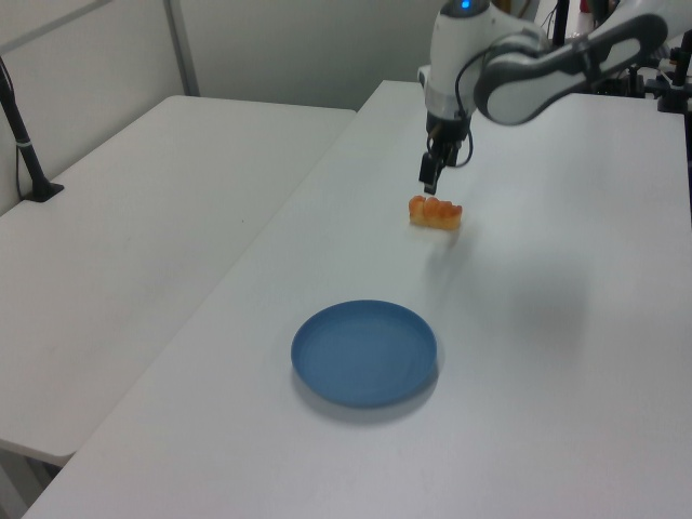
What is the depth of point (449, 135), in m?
1.11
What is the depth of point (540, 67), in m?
0.90
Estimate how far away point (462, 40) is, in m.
0.97
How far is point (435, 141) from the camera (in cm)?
112.7
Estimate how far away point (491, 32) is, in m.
0.97
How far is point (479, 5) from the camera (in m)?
0.95
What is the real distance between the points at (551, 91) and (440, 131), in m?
0.23
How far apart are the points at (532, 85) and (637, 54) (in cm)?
13.6
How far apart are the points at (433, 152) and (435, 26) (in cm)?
21.6
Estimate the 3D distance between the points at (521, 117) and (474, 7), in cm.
17.5
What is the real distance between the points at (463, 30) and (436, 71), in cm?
8.8
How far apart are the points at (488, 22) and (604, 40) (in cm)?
17.5
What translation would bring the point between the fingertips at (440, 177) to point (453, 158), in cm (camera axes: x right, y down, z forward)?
2.6, -3.8, 1.0
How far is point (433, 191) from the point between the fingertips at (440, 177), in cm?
5.1
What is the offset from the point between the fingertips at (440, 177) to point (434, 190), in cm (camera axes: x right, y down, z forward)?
-1.7, 2.8, -3.9
